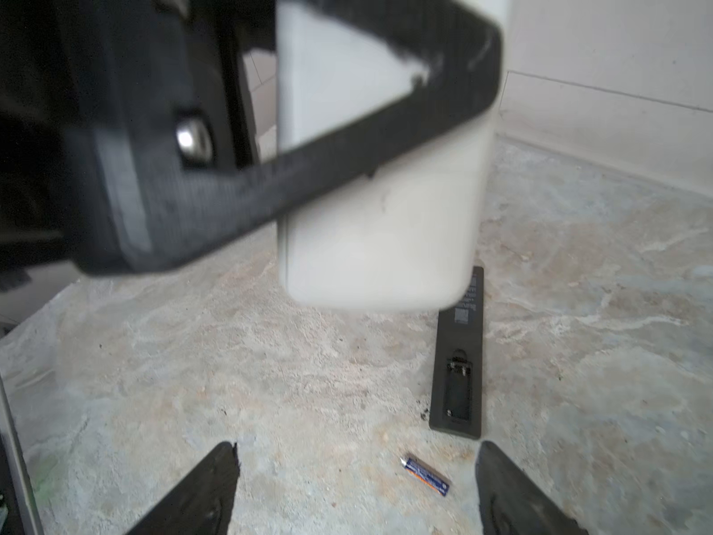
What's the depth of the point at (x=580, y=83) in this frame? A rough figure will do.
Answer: 41 centimeters
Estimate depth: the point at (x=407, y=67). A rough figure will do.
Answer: 7 centimeters
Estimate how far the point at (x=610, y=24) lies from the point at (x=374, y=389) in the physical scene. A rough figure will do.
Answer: 46 centimeters
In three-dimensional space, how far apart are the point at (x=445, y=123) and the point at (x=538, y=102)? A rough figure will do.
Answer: 49 centimeters
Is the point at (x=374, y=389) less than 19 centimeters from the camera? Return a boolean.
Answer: false
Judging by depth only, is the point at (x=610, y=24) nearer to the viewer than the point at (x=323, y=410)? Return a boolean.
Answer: false
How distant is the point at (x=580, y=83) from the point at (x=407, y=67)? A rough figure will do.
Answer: 48 centimeters
